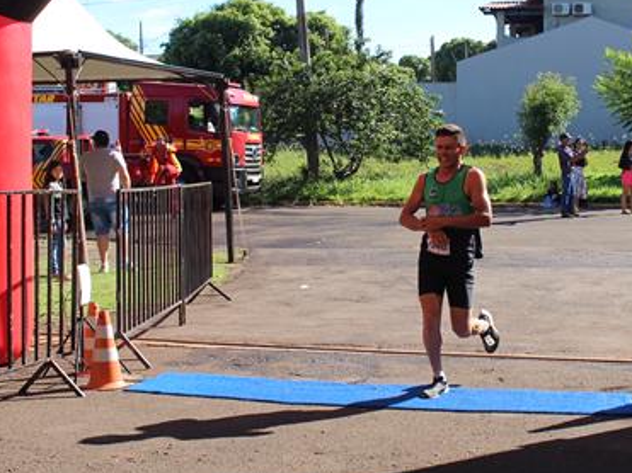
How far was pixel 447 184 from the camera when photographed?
668cm

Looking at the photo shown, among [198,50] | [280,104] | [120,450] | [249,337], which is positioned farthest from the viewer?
[198,50]

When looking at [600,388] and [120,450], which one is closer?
[120,450]

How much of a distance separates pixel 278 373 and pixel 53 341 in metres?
2.37

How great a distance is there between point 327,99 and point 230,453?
2239 cm

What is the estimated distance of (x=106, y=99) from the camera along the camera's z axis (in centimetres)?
2601

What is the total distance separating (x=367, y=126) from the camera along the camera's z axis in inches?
1076

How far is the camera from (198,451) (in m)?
5.72

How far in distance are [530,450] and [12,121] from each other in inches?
182

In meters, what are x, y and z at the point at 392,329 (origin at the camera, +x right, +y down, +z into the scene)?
(0.70, 0.84, 9.23)

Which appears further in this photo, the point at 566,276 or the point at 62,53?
the point at 566,276

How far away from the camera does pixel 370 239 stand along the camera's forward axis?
1696cm

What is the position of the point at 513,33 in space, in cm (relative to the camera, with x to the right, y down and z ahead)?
(1052, -1085, 5284)

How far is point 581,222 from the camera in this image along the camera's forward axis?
1962 cm

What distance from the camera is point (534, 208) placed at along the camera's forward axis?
76.2 ft

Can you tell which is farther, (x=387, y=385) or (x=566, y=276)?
(x=566, y=276)

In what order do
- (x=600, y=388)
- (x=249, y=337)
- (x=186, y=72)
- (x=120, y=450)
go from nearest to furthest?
(x=120, y=450) → (x=600, y=388) → (x=249, y=337) → (x=186, y=72)

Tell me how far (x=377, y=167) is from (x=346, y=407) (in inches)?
895

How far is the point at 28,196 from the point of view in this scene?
7423 millimetres

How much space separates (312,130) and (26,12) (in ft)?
66.0

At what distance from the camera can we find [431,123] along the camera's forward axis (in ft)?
95.7

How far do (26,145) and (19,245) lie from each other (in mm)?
807

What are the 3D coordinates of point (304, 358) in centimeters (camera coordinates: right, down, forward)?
(-9, 96, 808)
